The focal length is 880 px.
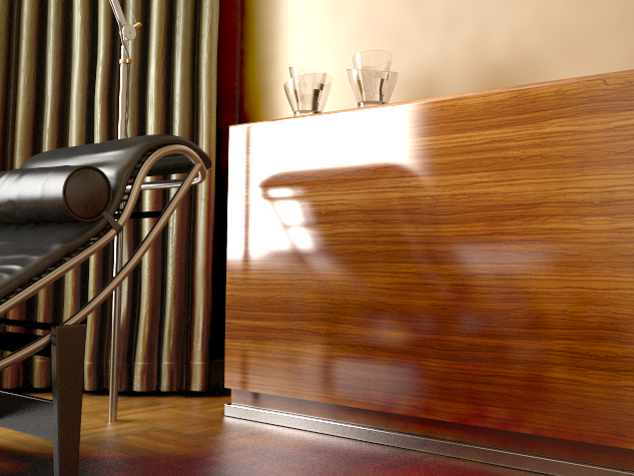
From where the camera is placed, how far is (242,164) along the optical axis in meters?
2.76

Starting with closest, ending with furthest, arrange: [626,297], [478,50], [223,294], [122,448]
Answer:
[626,297] → [122,448] → [478,50] → [223,294]

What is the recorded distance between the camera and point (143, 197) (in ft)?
10.5

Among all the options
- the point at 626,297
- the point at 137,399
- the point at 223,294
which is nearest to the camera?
the point at 626,297

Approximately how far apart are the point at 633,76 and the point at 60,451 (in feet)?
4.87

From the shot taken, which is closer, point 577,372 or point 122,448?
point 577,372

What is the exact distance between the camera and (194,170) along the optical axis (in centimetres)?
228

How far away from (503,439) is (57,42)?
2.15 m

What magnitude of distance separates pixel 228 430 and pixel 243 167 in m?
0.78

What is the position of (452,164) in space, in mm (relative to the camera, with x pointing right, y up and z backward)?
(342, 184, -2216)

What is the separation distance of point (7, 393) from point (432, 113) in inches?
48.6

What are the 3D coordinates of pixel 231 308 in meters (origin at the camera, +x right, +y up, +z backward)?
(-0.26, -0.21, -2.78)

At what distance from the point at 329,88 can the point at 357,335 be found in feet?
2.67

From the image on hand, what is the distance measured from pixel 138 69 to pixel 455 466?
187 cm

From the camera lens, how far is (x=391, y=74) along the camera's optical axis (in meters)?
2.56

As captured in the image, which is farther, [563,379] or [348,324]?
[348,324]

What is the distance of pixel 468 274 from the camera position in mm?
2182

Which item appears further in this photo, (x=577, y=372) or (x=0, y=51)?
(x=0, y=51)

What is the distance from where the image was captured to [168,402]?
3.07 m

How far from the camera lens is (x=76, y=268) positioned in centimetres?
325

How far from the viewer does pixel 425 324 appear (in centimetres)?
227

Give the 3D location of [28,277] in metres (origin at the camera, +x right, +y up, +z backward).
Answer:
(-0.62, -0.08, -1.97)

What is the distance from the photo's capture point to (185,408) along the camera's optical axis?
9.67 feet
